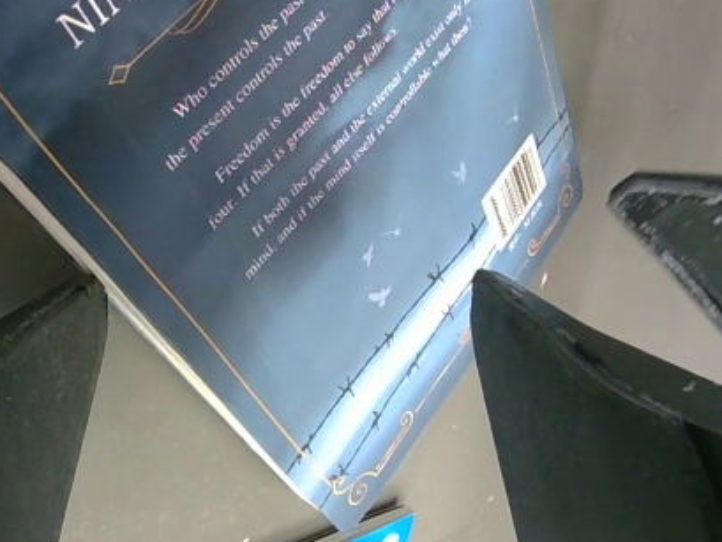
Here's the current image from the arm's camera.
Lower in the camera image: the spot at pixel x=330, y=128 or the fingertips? The fingertips
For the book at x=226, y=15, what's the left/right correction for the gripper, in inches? Left: 0.5 inches
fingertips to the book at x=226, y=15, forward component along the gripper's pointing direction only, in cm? About 3.0 centimeters
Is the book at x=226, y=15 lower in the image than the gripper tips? No
